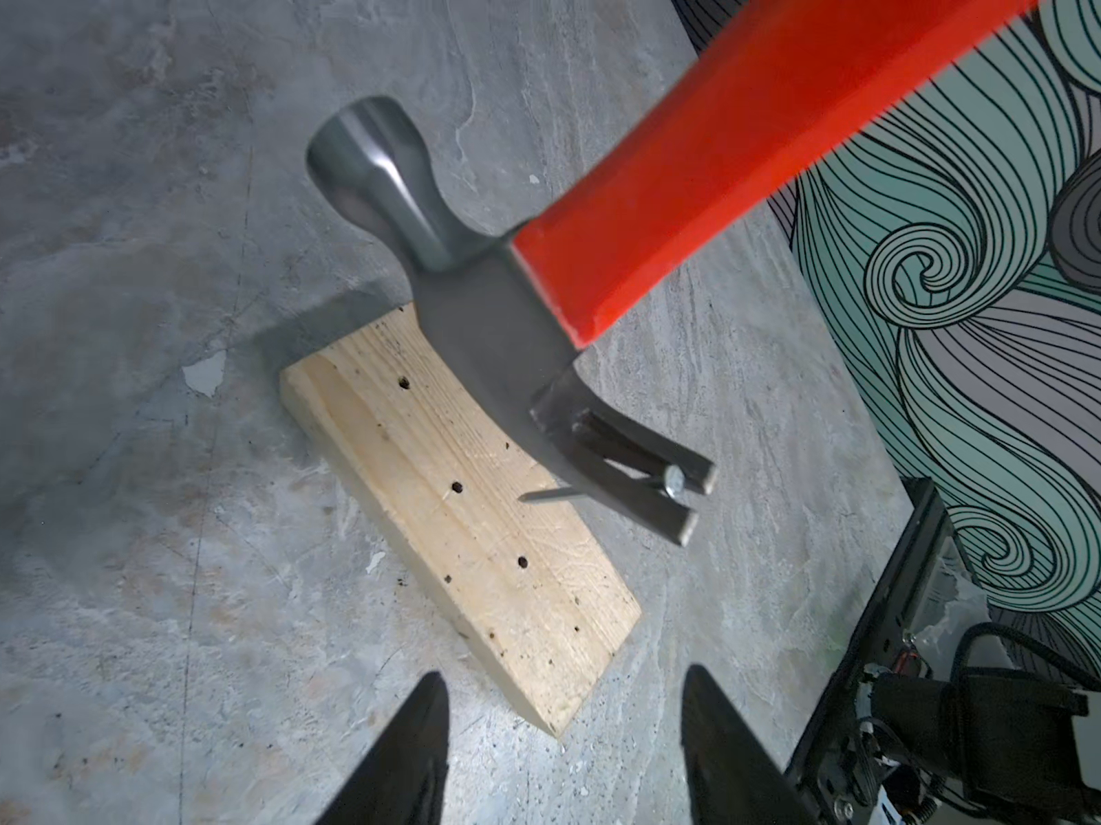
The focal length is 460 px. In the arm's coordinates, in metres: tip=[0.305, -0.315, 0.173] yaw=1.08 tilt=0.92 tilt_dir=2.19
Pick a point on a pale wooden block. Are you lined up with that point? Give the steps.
Pale wooden block: at (457, 515)
Going straight down, the gripper lands at: (394, 628)
Offset right in the image ≈ 0.015 m
Offset up in the image ≈ 0.049 m
Image right, in the arm's axes = (cos(yaw), sin(yaw)) = (cos(1.08), sin(1.08)) = (0.471, 0.882)
Image up, in the arm's axes = (-sin(yaw), cos(yaw)) = (-0.882, 0.471)
Move = offset right * image right + offset up * image up = 0.015 * (0.471, 0.882) + 0.049 * (-0.882, 0.471) = (-0.036, 0.036) m
New position = tip + move = (0.305, -0.315) + (-0.036, 0.036) = (0.269, -0.279) m
Distance to move = sqrt((-0.036)^2 + 0.036^2) = 0.051 m
Lined up (within 0.02 m)? 0.051 >= 0.02, so no
